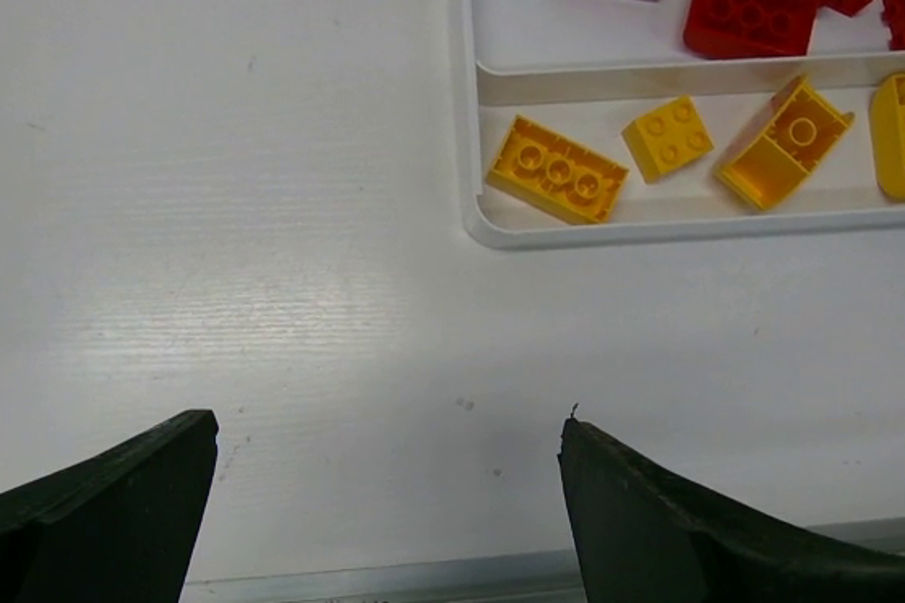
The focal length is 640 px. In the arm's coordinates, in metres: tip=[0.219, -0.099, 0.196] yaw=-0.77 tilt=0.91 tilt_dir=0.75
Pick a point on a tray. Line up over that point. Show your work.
Tray: at (524, 62)
Spot straight below the gripper: (374, 400)
Offset right in the image ≈ 0.076 m
Offset up in the image ≈ 0.180 m
Image right, in the arm's axes = (cos(yaw), sin(yaw)) = (cos(-0.77), sin(-0.77)) = (0.718, -0.696)
Image up, in the arm's axes = (-sin(yaw), cos(yaw)) = (0.696, 0.718)
Move = offset right × image right + offset up × image up = 0.076 × (0.718, -0.696) + 0.180 × (0.696, 0.718) = (0.180, 0.076) m
New position = tip + move = (0.219, -0.099) + (0.180, 0.076) = (0.399, -0.023) m
Length of the move = √(0.180² + 0.076²) = 0.195 m
Already lined up (within 0.02 m)? 0.195 ≥ 0.02, so no
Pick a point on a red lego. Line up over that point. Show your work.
Red lego: at (740, 20)
Spot straight below the gripper: (374, 400)
Offset right in the image ≈ 0.181 m
Offset up in the image ≈ 0.194 m
Image right, in the arm's axes = (cos(yaw), sin(yaw)) = (cos(-0.77), sin(-0.77)) = (0.718, -0.696)
Image up, in the arm's axes = (-sin(yaw), cos(yaw)) = (0.696, 0.718)
Move = offset right × image right + offset up × image up = 0.181 × (0.718, -0.696) + 0.194 × (0.696, 0.718) = (0.265, 0.013) m
New position = tip + move = (0.219, -0.099) + (0.265, 0.013) = (0.484, -0.086) m
Length of the move = √(0.265² + 0.013²) = 0.265 m
Already lined up (within 0.02 m)? 0.265 ≥ 0.02, so no
